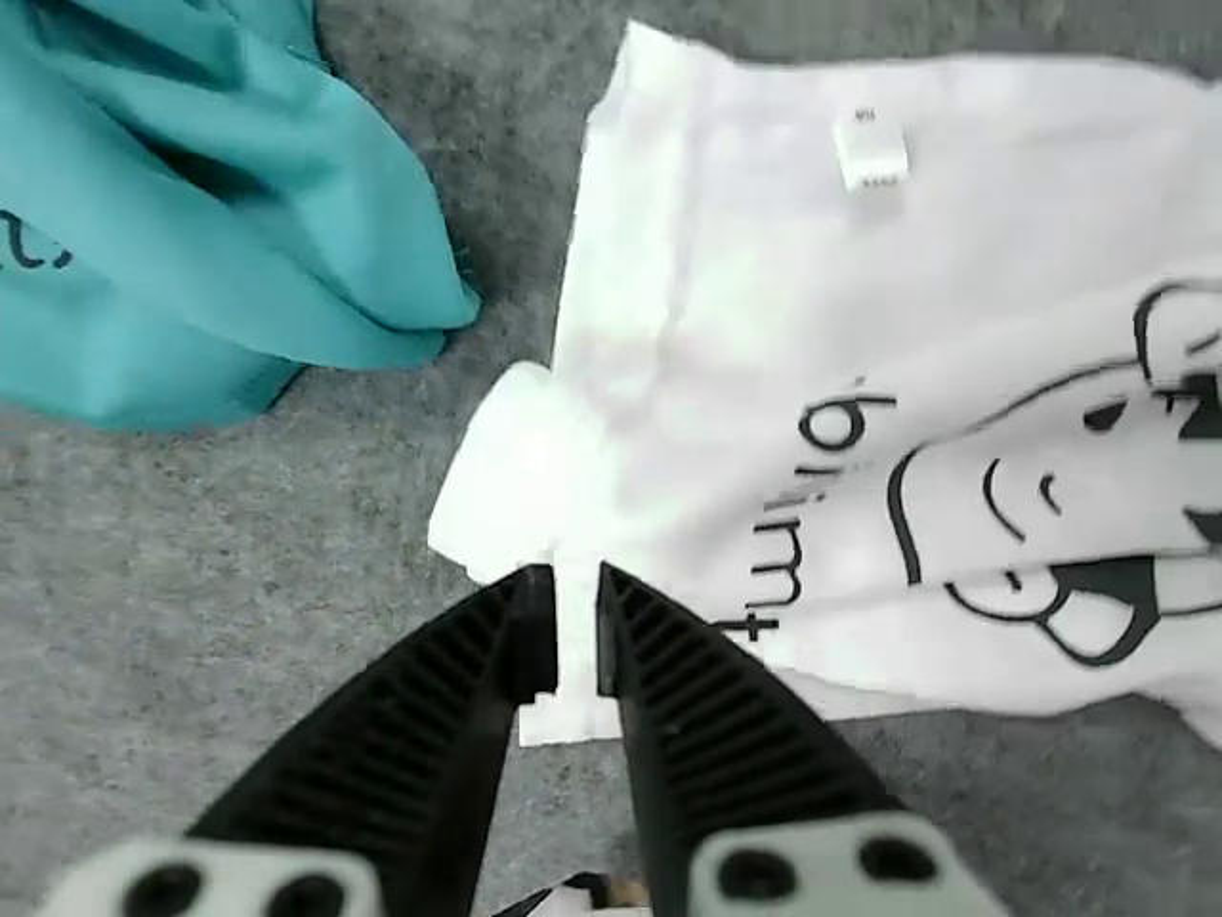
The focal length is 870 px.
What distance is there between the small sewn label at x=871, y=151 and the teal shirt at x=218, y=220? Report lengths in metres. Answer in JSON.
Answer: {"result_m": 0.147}
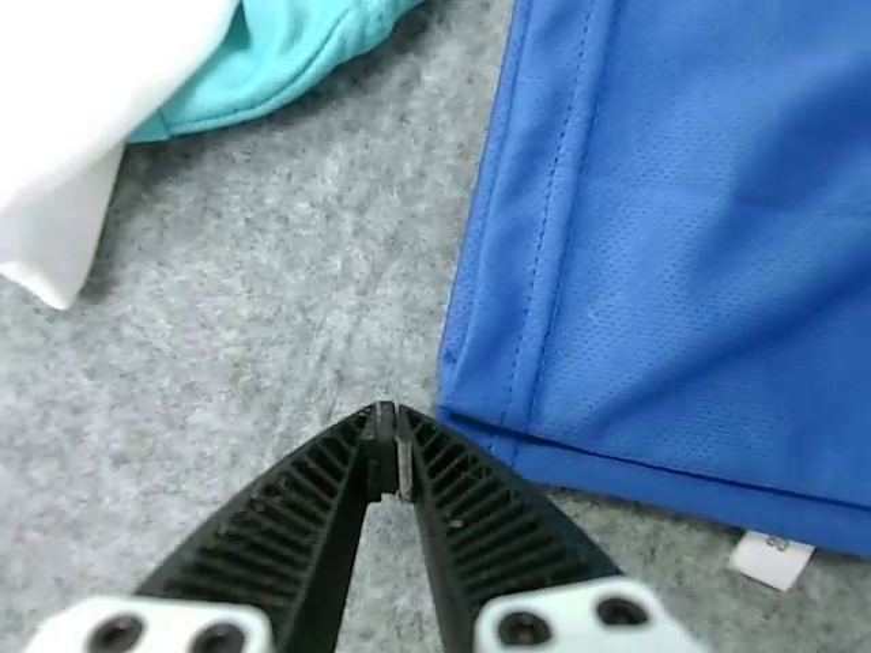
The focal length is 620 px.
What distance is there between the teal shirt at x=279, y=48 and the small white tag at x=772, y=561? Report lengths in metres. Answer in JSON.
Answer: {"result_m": 0.151}
